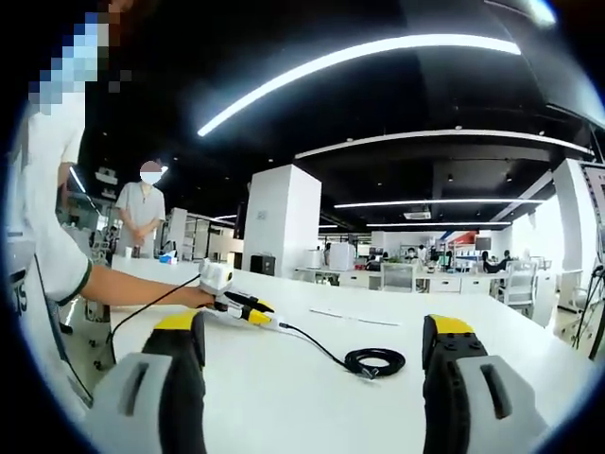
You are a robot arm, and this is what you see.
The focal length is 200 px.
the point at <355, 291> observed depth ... 42.2 inches
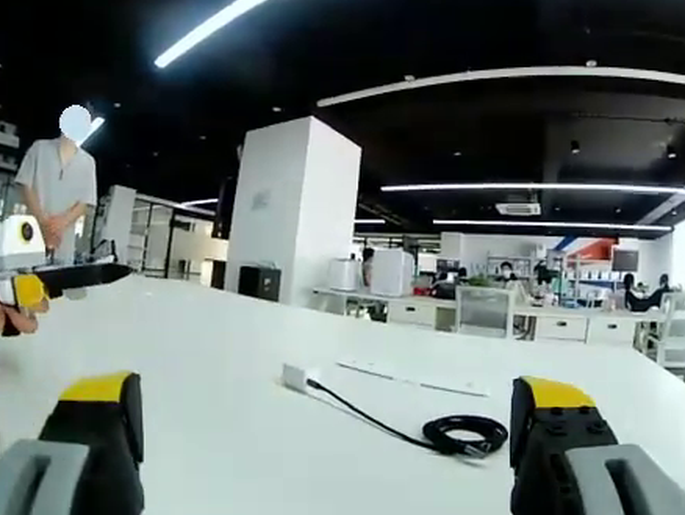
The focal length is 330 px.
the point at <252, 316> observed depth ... 42.4 inches
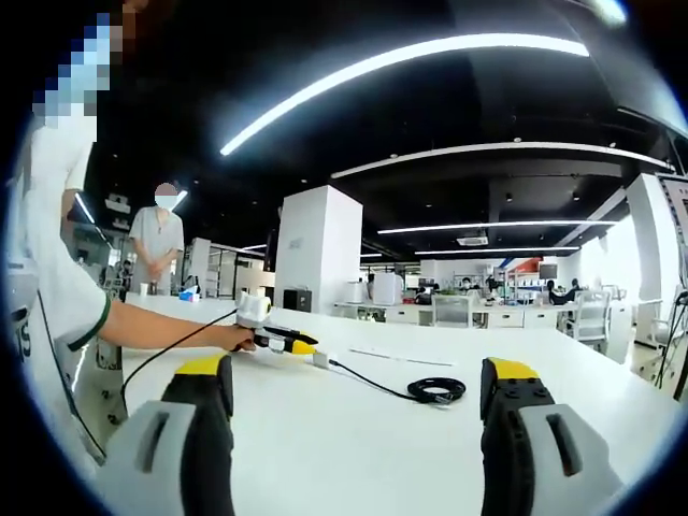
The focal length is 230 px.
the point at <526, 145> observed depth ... 75.5 inches
